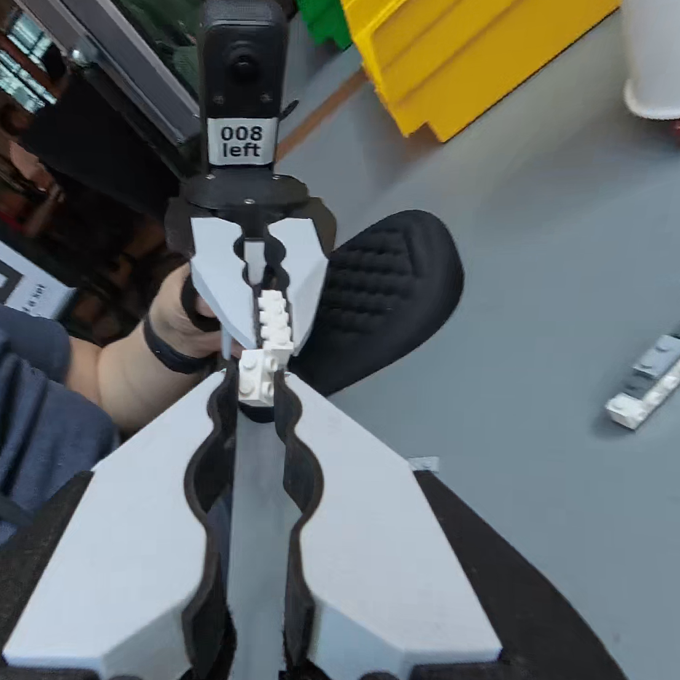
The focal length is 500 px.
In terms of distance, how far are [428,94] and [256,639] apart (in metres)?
0.38

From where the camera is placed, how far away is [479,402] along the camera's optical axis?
0.855 feet

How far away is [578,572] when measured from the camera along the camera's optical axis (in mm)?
189

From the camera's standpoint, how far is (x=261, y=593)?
26.2 cm

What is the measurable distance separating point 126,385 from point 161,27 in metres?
0.82

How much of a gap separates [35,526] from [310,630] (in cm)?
4.8

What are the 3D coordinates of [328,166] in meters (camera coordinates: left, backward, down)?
(0.019, -0.549, -0.173)

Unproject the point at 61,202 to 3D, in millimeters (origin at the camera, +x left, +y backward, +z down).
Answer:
(1638, -2804, -791)

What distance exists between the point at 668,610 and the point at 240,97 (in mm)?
293

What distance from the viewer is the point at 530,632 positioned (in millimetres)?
66

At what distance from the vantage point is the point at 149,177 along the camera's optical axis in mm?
1219

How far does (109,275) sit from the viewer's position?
10.308 ft

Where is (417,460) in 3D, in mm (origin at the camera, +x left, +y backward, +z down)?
(-37, -256, 63)

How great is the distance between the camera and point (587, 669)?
6.2cm

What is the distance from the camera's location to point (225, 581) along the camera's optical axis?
0.30 m

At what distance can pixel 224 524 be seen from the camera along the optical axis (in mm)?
348
